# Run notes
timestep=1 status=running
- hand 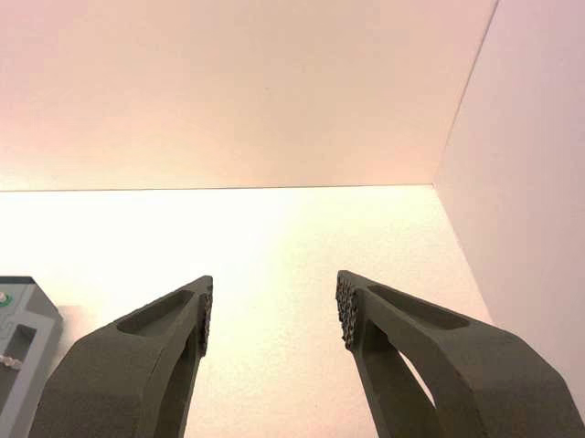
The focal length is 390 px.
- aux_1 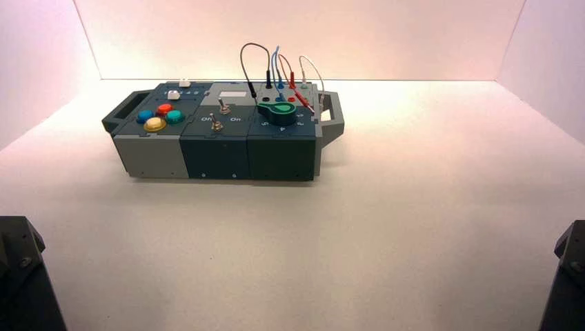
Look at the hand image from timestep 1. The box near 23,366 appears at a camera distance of 325 mm.
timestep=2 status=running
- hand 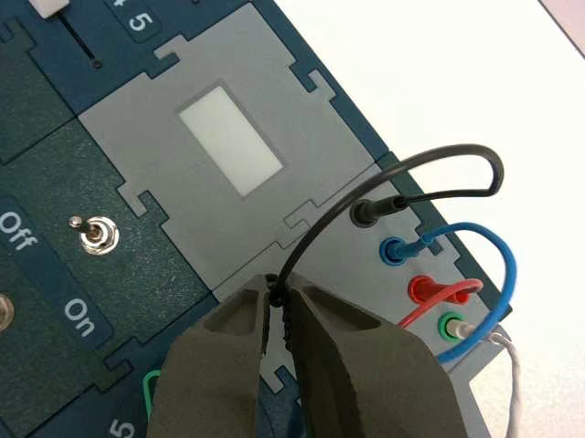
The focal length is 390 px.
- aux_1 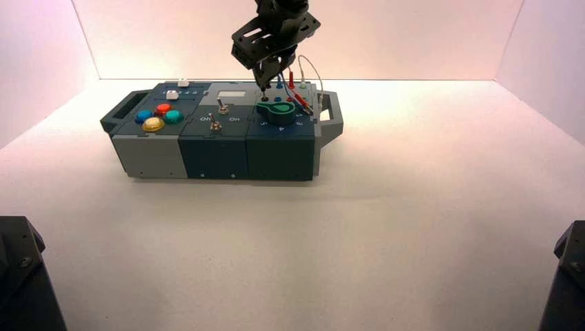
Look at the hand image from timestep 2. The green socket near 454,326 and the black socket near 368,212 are 68 mm apart.
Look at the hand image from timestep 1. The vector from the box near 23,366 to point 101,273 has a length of 162 mm.
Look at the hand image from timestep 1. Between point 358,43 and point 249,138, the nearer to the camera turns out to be point 358,43.
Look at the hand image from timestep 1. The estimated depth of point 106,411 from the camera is 65 mm.
